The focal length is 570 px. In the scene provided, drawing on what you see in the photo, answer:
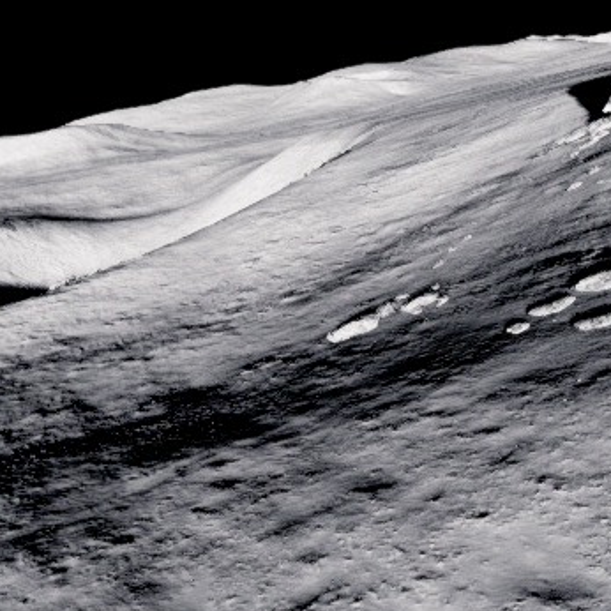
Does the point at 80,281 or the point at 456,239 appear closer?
the point at 456,239

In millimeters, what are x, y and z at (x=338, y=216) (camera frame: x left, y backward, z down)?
(-2413, -44882, -6338)

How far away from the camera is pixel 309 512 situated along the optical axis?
10220 mm

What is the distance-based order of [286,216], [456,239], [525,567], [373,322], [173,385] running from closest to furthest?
[525,567]
[373,322]
[173,385]
[456,239]
[286,216]

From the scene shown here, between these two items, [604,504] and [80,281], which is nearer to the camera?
[604,504]

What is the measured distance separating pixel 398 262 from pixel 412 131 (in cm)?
3670

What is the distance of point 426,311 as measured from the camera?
19911 millimetres

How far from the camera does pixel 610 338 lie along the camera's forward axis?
39.6 ft

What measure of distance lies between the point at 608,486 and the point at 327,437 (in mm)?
6426

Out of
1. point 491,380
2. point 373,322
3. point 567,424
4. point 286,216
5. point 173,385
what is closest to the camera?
point 567,424

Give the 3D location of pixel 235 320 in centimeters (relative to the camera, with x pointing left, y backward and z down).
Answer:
(397, -3212, 105)

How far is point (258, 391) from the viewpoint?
61.8 feet

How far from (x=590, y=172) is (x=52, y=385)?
28.7m

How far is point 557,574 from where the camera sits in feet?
22.5

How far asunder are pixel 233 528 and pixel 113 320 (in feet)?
105

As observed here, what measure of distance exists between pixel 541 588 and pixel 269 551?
15.4ft

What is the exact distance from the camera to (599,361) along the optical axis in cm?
1127

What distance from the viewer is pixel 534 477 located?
8.72 metres

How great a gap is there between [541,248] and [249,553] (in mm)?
16164

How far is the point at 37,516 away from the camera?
581 inches

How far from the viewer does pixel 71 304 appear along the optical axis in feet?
149

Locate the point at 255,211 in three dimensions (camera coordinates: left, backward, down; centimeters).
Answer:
(476, -5499, -827)

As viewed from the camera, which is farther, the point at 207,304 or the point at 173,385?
the point at 207,304
